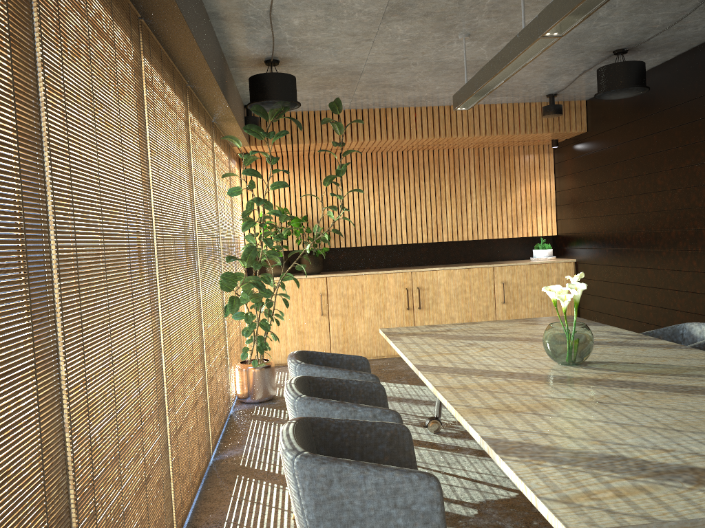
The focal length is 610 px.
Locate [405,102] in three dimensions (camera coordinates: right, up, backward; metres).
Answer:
(0.69, 2.10, -7.92)

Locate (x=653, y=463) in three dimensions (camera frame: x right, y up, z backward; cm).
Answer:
(103, -68, -210)

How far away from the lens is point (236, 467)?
483 centimetres

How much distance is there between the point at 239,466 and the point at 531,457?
10.5 ft

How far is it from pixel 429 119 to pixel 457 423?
433 cm

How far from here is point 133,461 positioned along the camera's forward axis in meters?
2.81

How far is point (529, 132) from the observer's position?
8.38 m

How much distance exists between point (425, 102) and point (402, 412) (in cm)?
411

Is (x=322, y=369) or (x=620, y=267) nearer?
(x=322, y=369)

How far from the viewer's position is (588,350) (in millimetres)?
3573

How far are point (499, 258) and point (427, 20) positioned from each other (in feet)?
18.0

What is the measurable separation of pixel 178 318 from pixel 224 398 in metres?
2.15

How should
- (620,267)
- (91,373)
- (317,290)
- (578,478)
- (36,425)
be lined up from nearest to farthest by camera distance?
(36,425), (578,478), (91,373), (620,267), (317,290)

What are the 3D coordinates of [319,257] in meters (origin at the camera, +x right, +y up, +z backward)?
(-0.49, 0.10, -8.92)

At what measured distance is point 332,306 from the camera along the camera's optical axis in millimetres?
8763

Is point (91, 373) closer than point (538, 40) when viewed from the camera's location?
Yes

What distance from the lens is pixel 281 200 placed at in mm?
9248

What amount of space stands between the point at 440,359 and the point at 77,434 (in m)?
2.45

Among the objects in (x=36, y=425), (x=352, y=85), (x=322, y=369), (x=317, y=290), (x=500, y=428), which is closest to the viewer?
(x=36, y=425)

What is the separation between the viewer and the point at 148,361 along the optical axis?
3176mm

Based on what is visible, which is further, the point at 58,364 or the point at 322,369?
the point at 322,369

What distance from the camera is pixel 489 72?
453 centimetres

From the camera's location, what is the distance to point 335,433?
2929 mm
